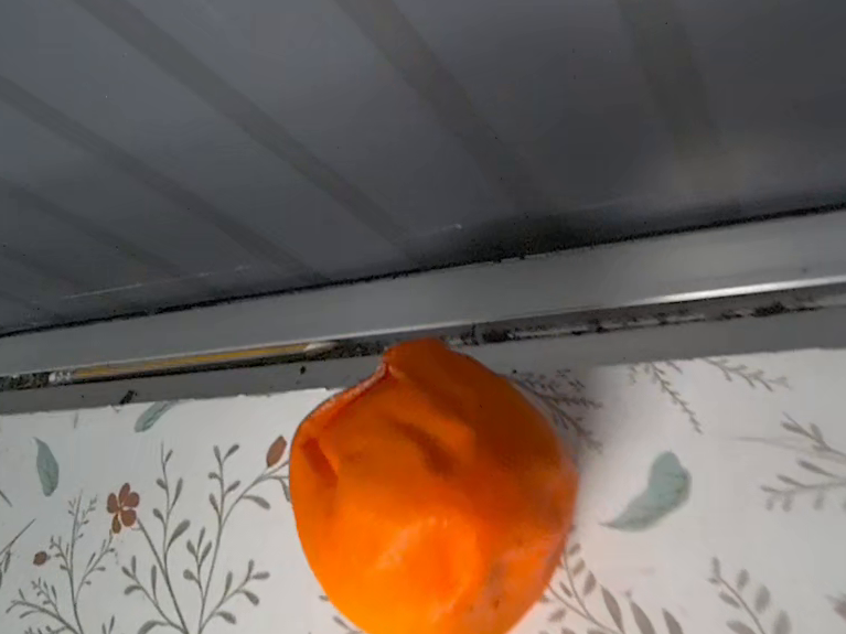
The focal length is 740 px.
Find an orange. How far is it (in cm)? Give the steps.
Pixel: (435, 482)
Edge pixels: (328, 400), (533, 605)
Size in the image = sqrt((533 - 328)^2 + (605 - 400)^2) = 290 px
Physical size: about 6.9 cm
Distance from the camera = focal length * physical size / size in the image = 740 * 6.9 / 290 = 17.6 cm
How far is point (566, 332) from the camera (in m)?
0.266
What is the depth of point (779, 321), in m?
0.223
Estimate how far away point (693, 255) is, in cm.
24.5
